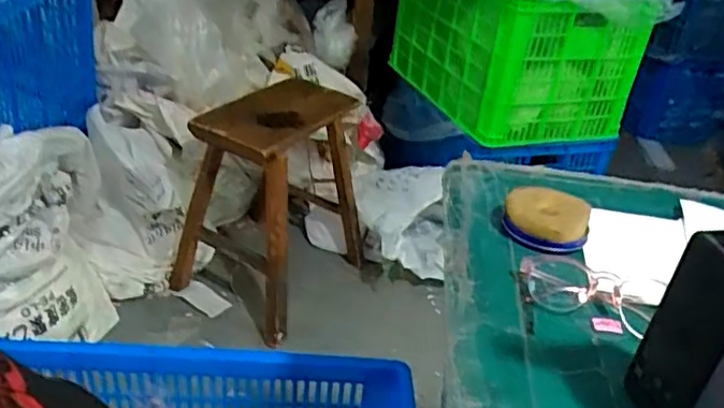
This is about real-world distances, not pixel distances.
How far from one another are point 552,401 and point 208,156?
1.196 m

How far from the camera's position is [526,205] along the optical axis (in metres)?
0.544

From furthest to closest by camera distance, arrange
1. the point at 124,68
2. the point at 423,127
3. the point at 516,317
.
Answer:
1. the point at 423,127
2. the point at 124,68
3. the point at 516,317

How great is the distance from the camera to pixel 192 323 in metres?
1.501

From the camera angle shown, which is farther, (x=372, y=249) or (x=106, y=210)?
(x=372, y=249)

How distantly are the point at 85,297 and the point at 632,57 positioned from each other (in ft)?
4.534

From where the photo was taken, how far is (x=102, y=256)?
1.442 m

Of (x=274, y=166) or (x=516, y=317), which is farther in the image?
(x=274, y=166)

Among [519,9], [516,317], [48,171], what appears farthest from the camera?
[519,9]

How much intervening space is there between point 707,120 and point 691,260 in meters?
2.542

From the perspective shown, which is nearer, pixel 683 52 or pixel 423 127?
pixel 423 127

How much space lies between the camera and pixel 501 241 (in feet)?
1.781

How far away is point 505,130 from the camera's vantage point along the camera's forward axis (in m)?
1.563

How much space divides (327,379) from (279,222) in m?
0.496

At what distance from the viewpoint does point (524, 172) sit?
2.135 ft

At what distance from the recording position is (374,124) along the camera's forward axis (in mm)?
1767

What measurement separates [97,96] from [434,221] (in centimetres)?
89.2

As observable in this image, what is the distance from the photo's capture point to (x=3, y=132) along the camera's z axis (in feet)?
3.782

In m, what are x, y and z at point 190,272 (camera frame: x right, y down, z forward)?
(-0.423, 0.168, 1.575)

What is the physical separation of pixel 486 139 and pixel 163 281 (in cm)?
85.2

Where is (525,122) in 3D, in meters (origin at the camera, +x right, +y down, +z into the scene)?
(0.404, -0.200, 1.573)

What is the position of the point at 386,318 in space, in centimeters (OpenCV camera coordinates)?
(6.3, 29.7, 165.4)

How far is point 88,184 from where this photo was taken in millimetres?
1359
